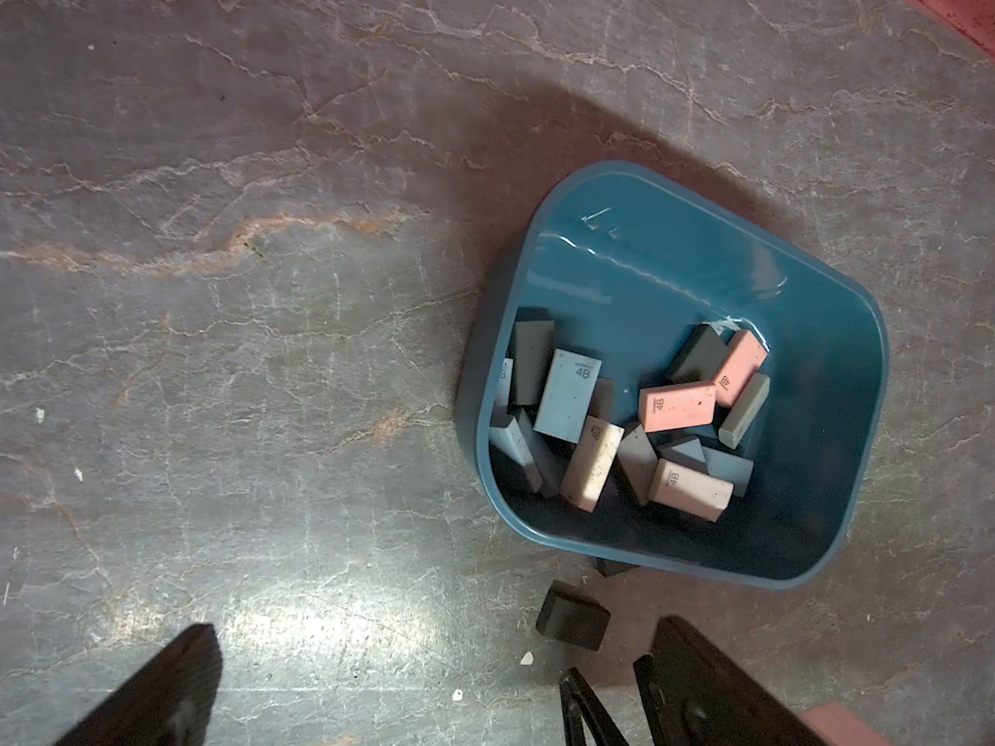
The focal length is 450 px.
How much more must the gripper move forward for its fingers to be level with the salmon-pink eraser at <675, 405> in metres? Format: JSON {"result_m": 0.179}
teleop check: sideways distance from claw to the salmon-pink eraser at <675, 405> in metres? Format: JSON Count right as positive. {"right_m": 0.149}
